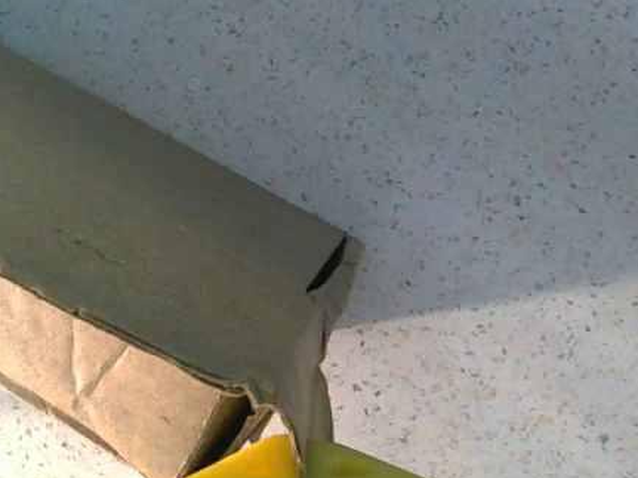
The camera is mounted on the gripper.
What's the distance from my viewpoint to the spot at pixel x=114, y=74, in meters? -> The spot at pixel x=114, y=74 sits about 0.297 m away.
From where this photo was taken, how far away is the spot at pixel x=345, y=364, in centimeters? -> Roughly 27.2 cm.
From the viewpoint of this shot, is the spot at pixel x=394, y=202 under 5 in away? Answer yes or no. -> no
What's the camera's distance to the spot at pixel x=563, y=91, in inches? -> Roughly 10.6 in.
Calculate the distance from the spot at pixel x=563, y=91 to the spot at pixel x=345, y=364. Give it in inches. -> Around 6.3 in.
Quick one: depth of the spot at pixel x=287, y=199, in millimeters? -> The camera is 281 mm from the spot at pixel x=287, y=199.
